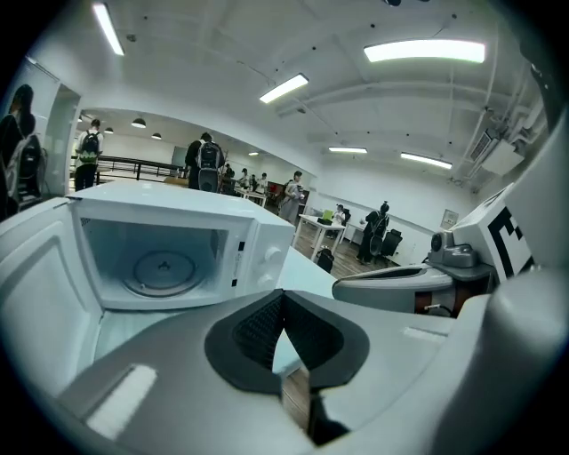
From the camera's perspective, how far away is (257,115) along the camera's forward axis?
3.184 m

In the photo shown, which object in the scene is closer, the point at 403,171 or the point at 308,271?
the point at 308,271

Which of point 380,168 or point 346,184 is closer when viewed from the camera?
point 380,168

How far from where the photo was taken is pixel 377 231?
2710mm

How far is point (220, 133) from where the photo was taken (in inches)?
114.34

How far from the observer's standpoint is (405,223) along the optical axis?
329.5 cm

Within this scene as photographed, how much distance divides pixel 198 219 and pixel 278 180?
5.748 metres

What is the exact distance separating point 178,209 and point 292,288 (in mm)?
442

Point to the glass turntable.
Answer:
[162,269]

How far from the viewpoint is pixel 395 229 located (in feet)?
11.564

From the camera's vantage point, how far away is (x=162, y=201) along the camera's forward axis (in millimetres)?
193

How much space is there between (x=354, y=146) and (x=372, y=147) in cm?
60.9

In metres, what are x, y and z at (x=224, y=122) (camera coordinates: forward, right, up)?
(2.782, -1.530, 2.654)

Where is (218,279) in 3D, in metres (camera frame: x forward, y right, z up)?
(0.301, -0.163, -0.136)

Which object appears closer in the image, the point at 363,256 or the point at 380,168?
the point at 363,256

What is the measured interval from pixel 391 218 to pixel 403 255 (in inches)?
48.56

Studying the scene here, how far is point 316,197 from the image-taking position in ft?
18.524

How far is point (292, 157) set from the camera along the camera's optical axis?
4491 millimetres
